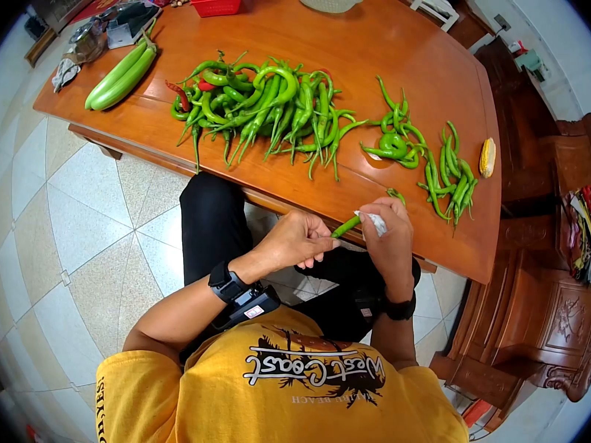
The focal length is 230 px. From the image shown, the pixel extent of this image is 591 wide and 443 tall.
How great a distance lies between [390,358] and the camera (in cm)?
30.0

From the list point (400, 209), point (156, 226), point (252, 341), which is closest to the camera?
point (252, 341)

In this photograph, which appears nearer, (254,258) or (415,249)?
(254,258)

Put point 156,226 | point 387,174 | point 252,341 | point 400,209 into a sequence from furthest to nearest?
point 156,226
point 387,174
point 400,209
point 252,341

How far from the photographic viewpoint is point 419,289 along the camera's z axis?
1.026 metres

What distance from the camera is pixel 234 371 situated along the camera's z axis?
0.173 metres

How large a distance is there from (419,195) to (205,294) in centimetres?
39.4

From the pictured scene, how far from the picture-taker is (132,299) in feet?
2.415

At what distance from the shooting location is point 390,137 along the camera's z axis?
0.351m

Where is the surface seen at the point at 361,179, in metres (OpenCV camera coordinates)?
(0.106, -0.069, 0.355)

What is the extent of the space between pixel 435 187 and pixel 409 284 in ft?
0.677

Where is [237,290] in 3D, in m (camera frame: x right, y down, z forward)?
(-0.069, 0.081, 0.255)

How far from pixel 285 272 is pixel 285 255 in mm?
634

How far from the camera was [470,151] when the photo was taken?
1.462 feet

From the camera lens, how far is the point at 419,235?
0.378 m

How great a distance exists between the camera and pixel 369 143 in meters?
0.364

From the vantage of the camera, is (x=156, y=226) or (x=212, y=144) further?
(x=156, y=226)

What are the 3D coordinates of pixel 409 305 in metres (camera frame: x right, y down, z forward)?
(0.168, 0.124, 0.289)

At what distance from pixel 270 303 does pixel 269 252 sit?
72mm

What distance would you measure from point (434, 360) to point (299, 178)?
1.408 m

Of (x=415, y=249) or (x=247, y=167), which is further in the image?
(x=415, y=249)

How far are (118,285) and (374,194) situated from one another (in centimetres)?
101.4

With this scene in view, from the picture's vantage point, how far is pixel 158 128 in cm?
30.5
